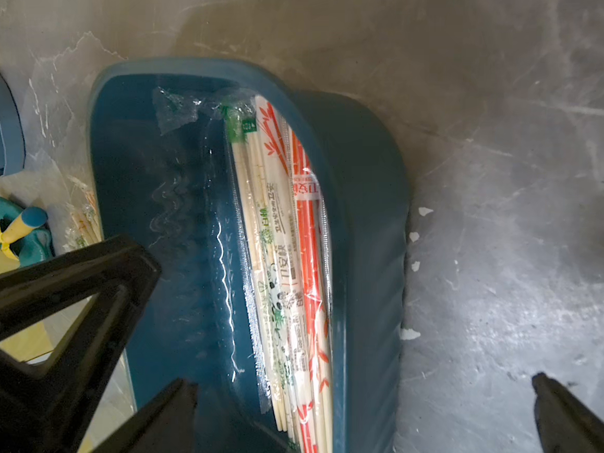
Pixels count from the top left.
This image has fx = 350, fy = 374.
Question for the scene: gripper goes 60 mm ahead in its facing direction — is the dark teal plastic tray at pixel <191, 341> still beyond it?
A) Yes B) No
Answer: A) Yes
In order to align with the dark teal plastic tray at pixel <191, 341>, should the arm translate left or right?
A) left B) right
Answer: A) left
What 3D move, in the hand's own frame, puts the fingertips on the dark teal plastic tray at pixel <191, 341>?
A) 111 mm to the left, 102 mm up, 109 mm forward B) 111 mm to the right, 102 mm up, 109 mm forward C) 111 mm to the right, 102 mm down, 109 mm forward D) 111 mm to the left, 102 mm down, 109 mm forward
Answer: D) 111 mm to the left, 102 mm down, 109 mm forward
